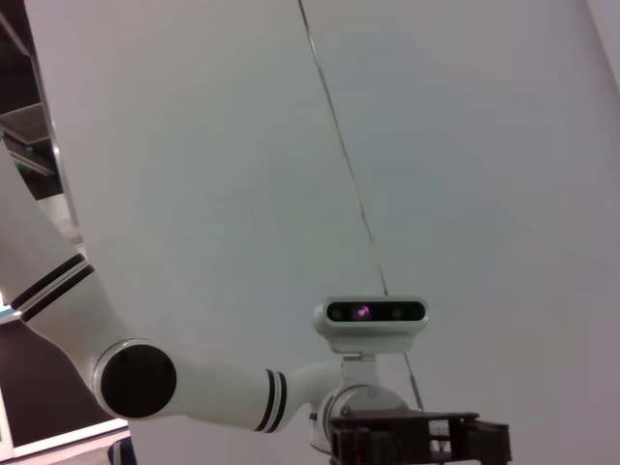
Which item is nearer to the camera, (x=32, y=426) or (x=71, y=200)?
(x=71, y=200)

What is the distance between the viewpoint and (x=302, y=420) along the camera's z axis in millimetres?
791

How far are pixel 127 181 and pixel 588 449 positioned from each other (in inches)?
28.36

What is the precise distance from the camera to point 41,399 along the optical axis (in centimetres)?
280.7

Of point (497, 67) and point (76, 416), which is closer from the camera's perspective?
point (497, 67)

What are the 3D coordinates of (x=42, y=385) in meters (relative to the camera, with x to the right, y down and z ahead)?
(-1.301, 0.717, 2.809)

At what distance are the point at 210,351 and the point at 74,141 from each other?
35.1 cm

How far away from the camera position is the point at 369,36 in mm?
821

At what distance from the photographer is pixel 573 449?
0.781 meters

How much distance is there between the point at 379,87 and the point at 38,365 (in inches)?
101.60

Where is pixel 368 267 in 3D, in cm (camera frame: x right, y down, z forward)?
(7.1, 4.7, 80.5)

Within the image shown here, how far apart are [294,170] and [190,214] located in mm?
157

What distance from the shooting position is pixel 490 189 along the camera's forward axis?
802mm

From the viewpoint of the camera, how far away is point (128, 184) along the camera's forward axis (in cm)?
82.5

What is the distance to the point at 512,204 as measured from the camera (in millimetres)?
800

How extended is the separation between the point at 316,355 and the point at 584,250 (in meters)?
0.387

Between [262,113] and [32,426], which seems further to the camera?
[32,426]

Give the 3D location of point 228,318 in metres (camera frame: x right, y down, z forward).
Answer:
(-0.122, 0.116, 0.808)

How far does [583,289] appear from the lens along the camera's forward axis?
792mm

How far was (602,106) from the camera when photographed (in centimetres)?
80.0

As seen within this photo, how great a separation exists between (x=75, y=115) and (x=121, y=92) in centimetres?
7.3
